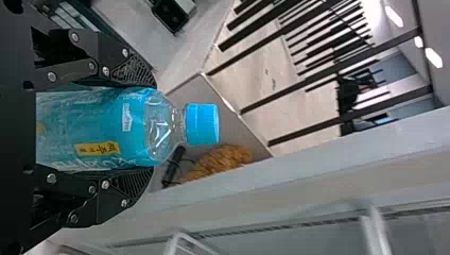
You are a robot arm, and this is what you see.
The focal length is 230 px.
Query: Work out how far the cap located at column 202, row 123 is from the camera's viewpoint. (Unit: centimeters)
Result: Estimated at 17.3 centimetres.
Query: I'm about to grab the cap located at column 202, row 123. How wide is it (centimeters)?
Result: It's about 2.6 centimetres across.
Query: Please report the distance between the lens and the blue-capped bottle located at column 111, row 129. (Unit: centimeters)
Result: I'd say 14.8 centimetres.
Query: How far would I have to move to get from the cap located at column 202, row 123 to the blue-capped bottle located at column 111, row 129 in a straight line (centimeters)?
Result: About 6.1 centimetres, straight-line.
